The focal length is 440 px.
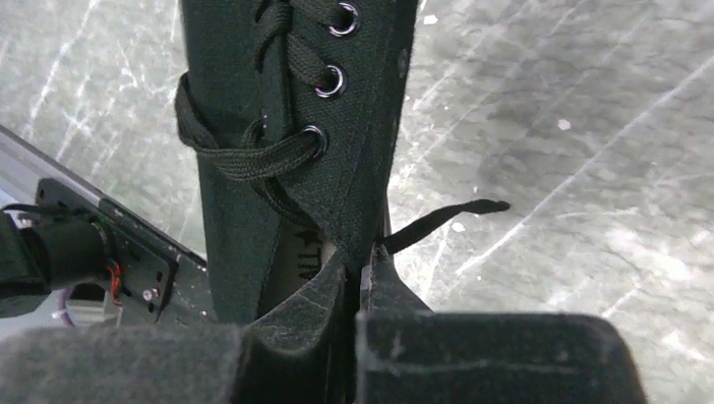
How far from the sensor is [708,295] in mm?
242

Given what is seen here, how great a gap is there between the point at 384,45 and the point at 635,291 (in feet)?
0.773

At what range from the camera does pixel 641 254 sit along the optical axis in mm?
255

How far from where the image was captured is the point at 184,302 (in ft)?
1.392

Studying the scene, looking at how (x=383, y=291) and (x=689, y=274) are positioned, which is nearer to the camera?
(x=383, y=291)

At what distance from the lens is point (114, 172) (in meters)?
0.447

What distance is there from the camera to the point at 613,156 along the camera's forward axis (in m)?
0.255

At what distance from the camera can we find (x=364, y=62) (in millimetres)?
119

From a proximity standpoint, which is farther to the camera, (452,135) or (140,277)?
(140,277)

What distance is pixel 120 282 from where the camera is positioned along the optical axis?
44.5 centimetres

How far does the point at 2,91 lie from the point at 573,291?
2.006ft

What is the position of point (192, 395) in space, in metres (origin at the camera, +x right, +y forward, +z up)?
(-0.012, 0.032, -0.014)

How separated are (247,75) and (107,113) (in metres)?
0.375

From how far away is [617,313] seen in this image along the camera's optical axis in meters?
0.264

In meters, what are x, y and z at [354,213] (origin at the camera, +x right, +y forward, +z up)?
(-0.001, 0.123, -0.003)

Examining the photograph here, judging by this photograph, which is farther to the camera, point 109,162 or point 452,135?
point 109,162

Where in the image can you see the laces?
(305,61)

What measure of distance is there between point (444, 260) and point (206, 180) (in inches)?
7.73
